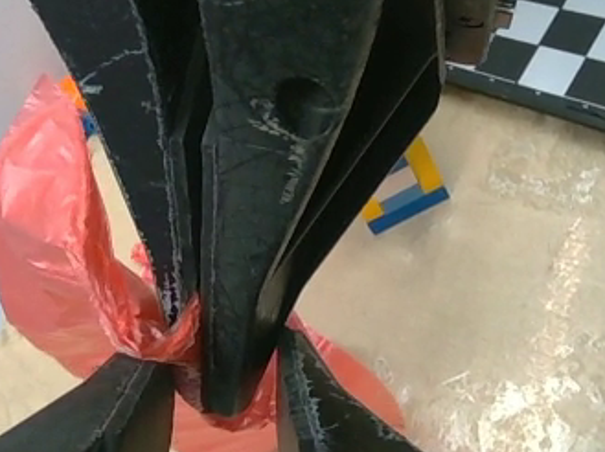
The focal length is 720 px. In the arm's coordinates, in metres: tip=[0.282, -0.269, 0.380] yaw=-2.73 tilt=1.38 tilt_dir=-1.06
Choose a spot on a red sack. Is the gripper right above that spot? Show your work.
Red sack: at (70, 296)
Where the gripper would land: (224, 342)
Error right in the picture ≈ -0.027 m
Error up in the picture ≈ 0.008 m
Picture right, in the arm's axes = (cos(yaw), sin(yaw)) = (cos(-2.73), sin(-2.73)) = (-0.916, -0.400)
Picture up, in the arm's axes = (-sin(yaw), cos(yaw)) = (0.400, -0.916)
Move = error right * picture right + error up * picture up = -0.027 * (-0.916, -0.400) + 0.008 * (0.400, -0.916) = (0.028, 0.003) m
Target = tip + move = (0.282, -0.269) + (0.028, 0.003) = (0.310, -0.266) m
Distance to move = sqrt(0.028^2 + 0.003^2) = 0.028 m
Lined up (within 0.02 m)? 0.028 >= 0.02, so no
